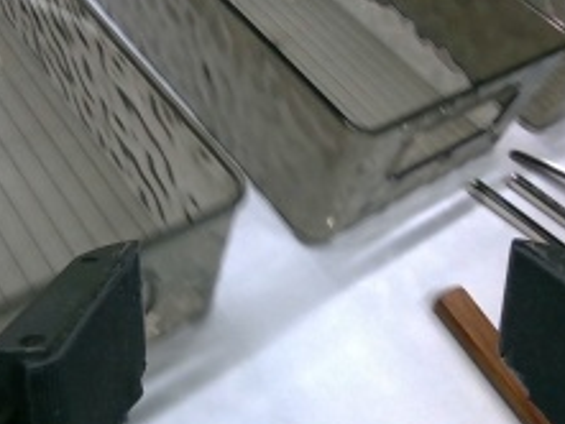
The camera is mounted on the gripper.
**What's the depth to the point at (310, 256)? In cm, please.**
Looks like 25.7 centimetres.

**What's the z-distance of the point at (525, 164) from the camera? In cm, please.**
About 32.8 centimetres from the camera.

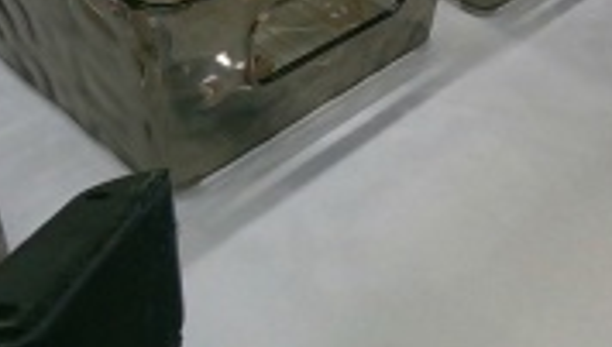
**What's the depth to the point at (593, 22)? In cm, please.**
Looks like 35.9 centimetres.

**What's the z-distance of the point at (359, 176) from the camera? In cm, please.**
About 27.4 centimetres from the camera.

